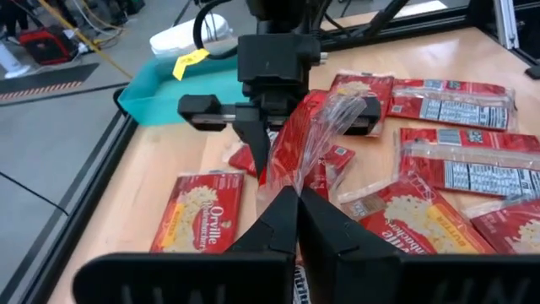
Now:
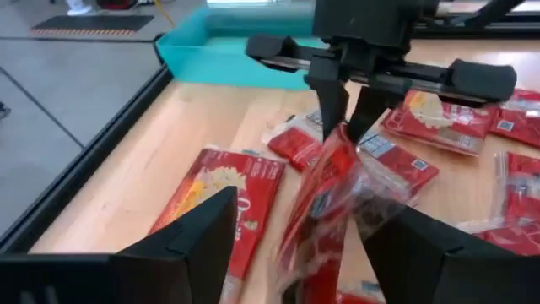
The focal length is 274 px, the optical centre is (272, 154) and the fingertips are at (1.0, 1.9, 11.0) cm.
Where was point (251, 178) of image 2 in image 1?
[220, 190]
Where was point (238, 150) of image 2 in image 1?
[206, 172]
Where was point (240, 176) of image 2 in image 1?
[211, 191]
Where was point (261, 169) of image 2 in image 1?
[226, 182]
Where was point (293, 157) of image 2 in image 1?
[249, 167]
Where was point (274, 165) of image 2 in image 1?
[235, 177]
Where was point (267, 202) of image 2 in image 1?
[235, 204]
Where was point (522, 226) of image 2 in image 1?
[409, 176]
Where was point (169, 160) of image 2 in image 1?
[151, 193]
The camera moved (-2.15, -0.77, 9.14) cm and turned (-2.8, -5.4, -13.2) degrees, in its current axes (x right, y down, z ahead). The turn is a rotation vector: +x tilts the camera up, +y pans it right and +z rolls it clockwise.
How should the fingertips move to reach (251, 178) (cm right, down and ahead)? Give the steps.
Same point in image 1: (220, 190)
Lens distortion: small
Corrected for the turn = (220, 190) rotated by (2.8, 5.4, 13.2) degrees = (241, 167)
Disparity in y = 167 - 178 = -11 px
Pixels from centre = 167 - 154 = 13 px
Depth = (focal length × move down - pixels from centre × move ahead) / disparity = (274 × (-0.77) - 13 × 9.14) / (-11) = (-210.98 - 118.82) / (-11) = -329.8 / (-11) = 30.0 cm
Right of the camera = (x - centre x) × depth / focal length = (251 - 272) × 30.0 / 274 = -2.3 cm
Down from the camera = (y - centre y) × depth / focal length = (178 - 154) × 30.0 / 274 = 2.6 cm
Offset = (right, down, depth) - fingertips = (-2.3, 2.6, 30.0) - (1.0, 1.9, 11.0) = (-3.3, 0.7, 19.0) cm
Would closing now pinch that exact spot? no
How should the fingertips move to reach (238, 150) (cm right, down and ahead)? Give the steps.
Same point in image 1: (206, 172)
Lens distortion: small
Corrected for the turn = (206, 172) rotated by (2.8, 5.4, 13.2) degrees = (232, 146)
Disparity in x = 232 - 238 = -6 px, too small to triangulate
Estimated depth ≈ 33.7 cm
Right of the camera = (x - centre x) × depth / focal length = (238 - 272) × 33.7 / 274 = -4.2 cm
Down from the camera = (y - centre y) × depth / focal length = (150 - 154) × 33.7 / 274 = -0.5 cm
Offset = (right, down, depth) - fingertips = (-4.2, -0.5, 33.7) - (1.0, 1.9, 11.0) = (-5.2, -2.4, 22.7) cm
Would closing now pinch that exact spot? no
